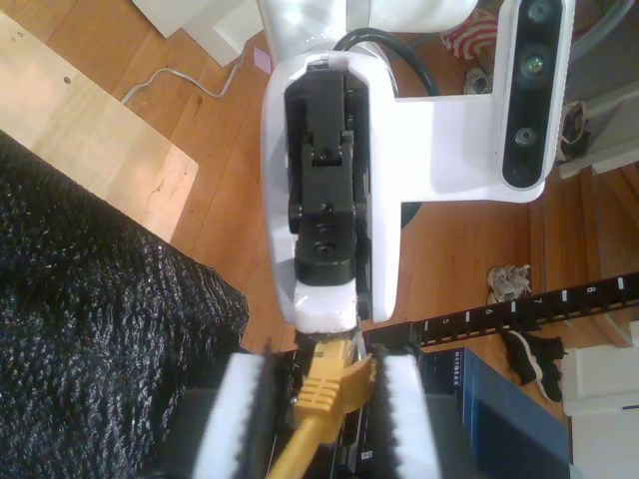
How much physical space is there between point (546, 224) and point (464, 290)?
0.639m

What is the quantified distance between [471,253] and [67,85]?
2.444 meters

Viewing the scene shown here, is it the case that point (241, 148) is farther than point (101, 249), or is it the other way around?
point (241, 148)

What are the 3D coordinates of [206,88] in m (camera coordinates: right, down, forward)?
(-0.381, -0.469, 1.926)

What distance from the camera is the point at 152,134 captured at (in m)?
0.730

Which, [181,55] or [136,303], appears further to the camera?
[181,55]

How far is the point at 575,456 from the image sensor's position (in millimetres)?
2806

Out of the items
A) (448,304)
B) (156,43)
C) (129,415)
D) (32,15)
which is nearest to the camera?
(129,415)

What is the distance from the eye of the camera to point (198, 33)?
193.2 centimetres

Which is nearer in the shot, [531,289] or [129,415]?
[129,415]

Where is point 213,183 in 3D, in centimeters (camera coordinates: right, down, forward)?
(-34.8, -16.5, 186.4)

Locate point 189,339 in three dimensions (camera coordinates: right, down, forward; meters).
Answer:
(-0.131, 0.098, 0.579)

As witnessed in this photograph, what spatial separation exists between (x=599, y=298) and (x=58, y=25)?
60.39 inches

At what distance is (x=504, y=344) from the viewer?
9.484 ft

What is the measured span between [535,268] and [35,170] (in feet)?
8.973

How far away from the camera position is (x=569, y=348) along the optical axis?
9.841 ft

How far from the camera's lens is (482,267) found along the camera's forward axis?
2939 mm

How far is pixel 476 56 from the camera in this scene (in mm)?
3371

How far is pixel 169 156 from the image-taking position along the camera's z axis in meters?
0.742

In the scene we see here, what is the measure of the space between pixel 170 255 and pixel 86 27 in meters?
1.293

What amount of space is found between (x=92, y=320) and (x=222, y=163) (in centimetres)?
144.1

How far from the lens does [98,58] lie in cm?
164.0

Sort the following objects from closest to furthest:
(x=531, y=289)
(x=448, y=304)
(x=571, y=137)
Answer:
(x=448, y=304), (x=531, y=289), (x=571, y=137)
